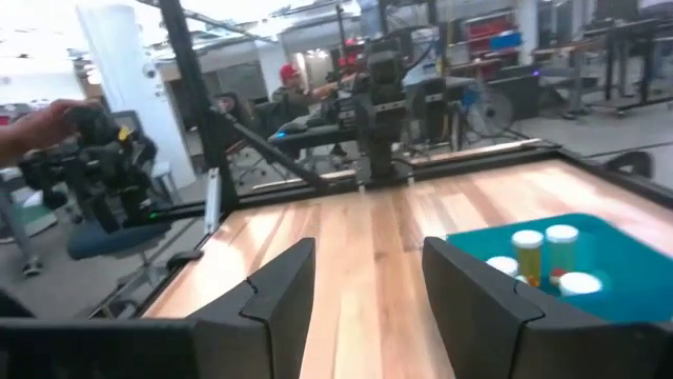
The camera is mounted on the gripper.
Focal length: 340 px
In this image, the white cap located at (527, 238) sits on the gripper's right.
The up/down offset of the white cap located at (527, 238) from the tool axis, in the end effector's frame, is 0.109 meters down.
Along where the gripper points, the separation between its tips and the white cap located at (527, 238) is 0.210 meters.
